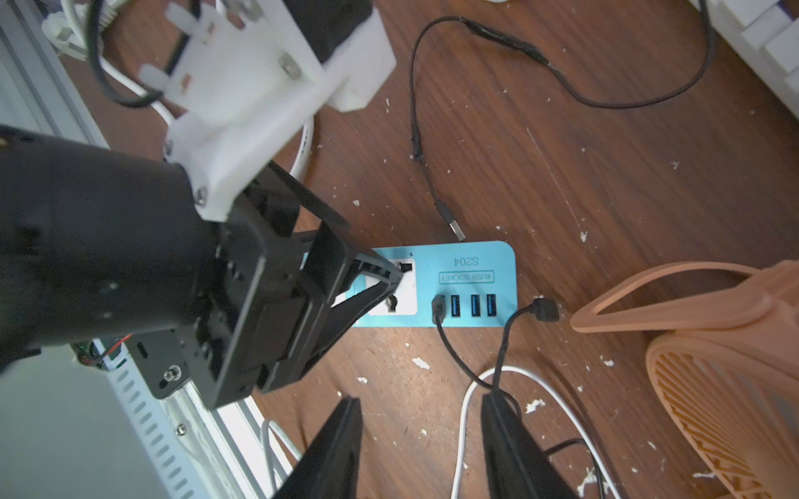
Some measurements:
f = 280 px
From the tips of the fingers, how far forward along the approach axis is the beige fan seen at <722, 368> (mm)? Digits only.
11
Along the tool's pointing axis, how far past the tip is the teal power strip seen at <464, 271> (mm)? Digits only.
80
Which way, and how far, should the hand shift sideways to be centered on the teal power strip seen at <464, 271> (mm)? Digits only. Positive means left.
-33
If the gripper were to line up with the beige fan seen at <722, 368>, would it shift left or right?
right
